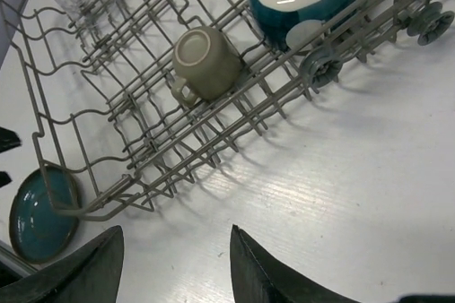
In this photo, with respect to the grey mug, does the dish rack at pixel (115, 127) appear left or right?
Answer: Left
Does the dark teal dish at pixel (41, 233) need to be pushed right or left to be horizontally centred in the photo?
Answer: Right
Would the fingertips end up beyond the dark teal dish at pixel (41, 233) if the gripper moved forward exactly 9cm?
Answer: No
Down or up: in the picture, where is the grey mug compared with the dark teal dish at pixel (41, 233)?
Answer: Up
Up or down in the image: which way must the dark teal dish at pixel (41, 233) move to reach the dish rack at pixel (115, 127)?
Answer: Up
